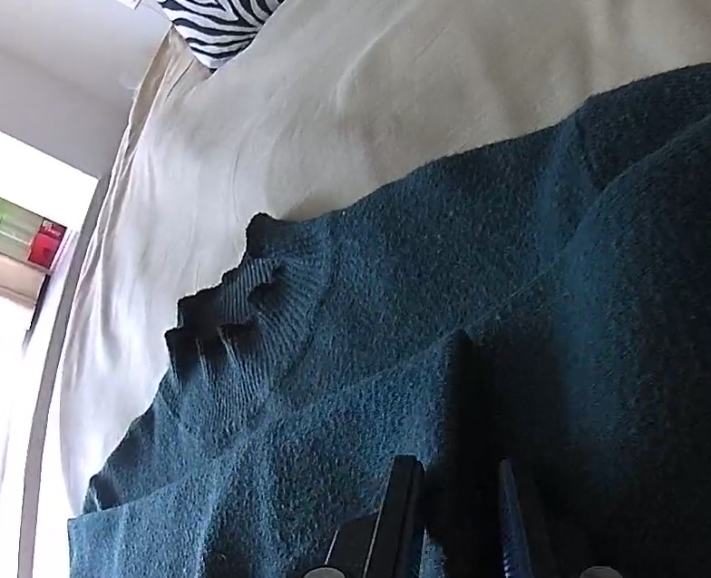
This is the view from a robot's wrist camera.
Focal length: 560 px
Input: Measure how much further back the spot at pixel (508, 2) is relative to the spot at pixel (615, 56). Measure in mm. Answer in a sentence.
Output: The depth of the spot at pixel (508, 2) minus the depth of the spot at pixel (615, 56) comes out to 56 mm.
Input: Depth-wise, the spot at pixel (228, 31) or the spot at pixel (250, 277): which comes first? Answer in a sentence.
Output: When the spot at pixel (228, 31) and the spot at pixel (250, 277) are compared by distance to the camera, the closer is the spot at pixel (250, 277).
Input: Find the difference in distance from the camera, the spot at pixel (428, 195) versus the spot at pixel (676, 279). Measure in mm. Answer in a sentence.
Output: The extra depth of the spot at pixel (428, 195) over the spot at pixel (676, 279) is 84 mm.
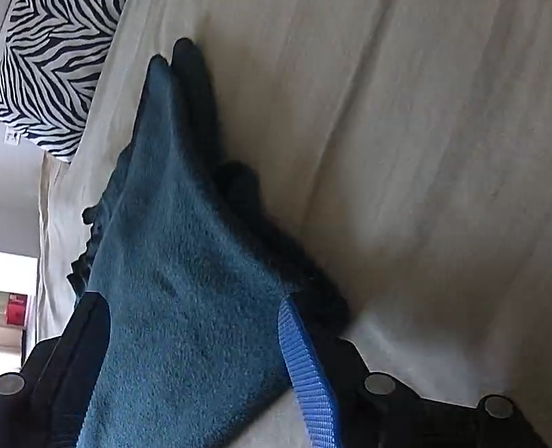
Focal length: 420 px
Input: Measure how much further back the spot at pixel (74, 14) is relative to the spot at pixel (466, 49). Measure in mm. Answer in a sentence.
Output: The depth of the spot at pixel (74, 14) minus the depth of the spot at pixel (466, 49) comes out to 525 mm.
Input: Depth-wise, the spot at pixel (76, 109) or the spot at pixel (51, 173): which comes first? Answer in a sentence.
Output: When the spot at pixel (76, 109) and the spot at pixel (51, 173) are compared by distance to the camera, the closer is the spot at pixel (76, 109).
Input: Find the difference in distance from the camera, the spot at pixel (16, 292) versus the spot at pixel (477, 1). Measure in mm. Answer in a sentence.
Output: The extra depth of the spot at pixel (16, 292) over the spot at pixel (477, 1) is 1921 mm.
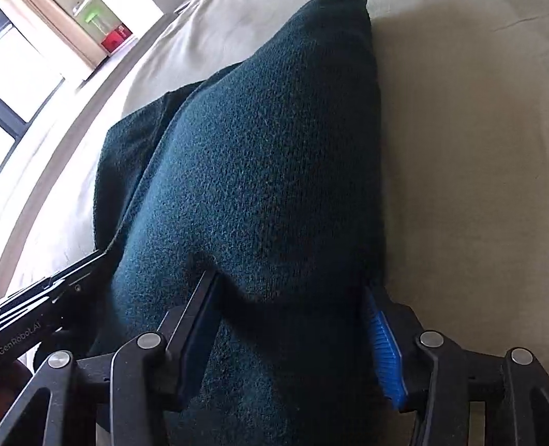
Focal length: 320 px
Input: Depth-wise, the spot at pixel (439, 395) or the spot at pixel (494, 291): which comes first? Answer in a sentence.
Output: When the spot at pixel (439, 395) and the spot at pixel (494, 291) are compared by distance to the camera, the closer is the spot at pixel (439, 395).
